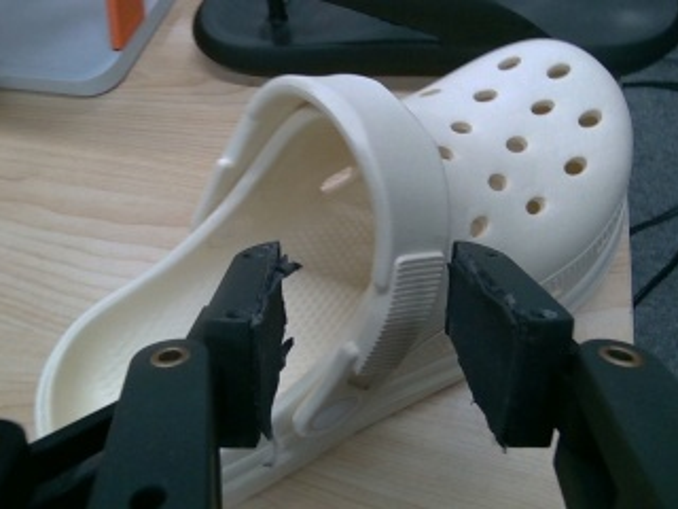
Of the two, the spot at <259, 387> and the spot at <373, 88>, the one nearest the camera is the spot at <259, 387>.
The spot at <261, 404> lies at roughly 7.5 cm from the camera.
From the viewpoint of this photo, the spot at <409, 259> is 11.7 cm away.
